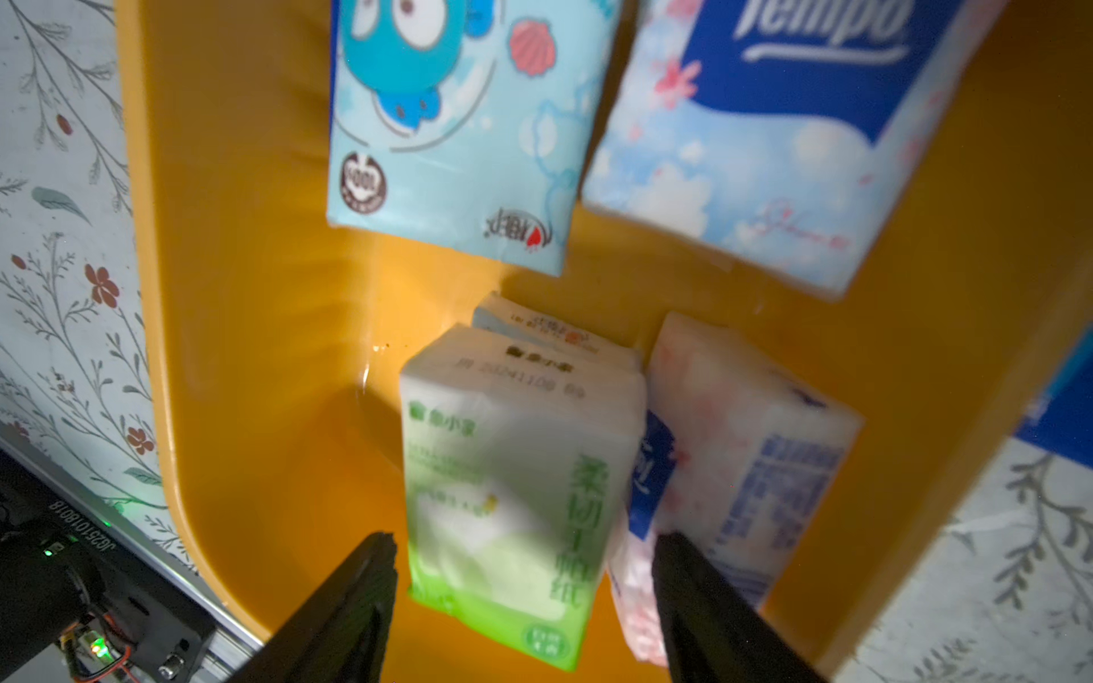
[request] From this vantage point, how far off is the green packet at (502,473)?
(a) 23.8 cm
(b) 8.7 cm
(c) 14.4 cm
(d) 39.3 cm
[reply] b
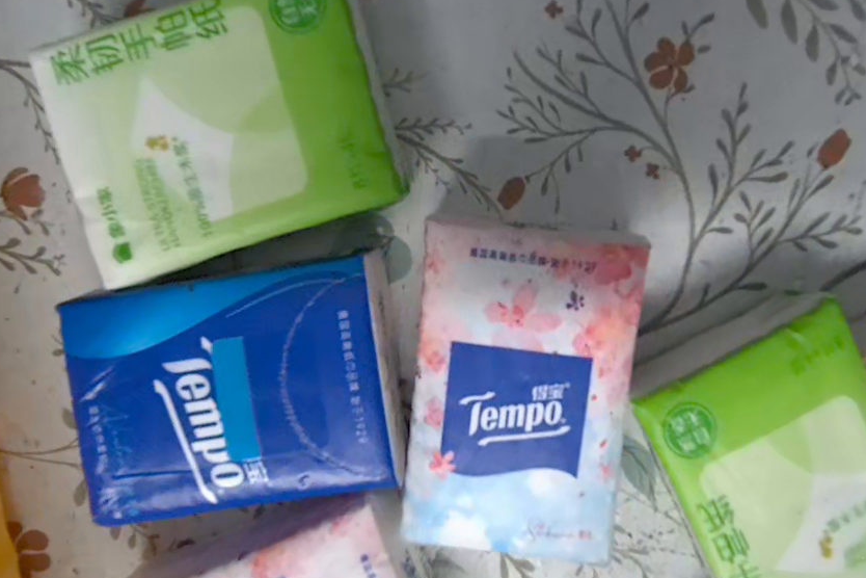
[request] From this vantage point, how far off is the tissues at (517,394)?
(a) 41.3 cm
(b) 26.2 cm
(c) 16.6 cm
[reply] c
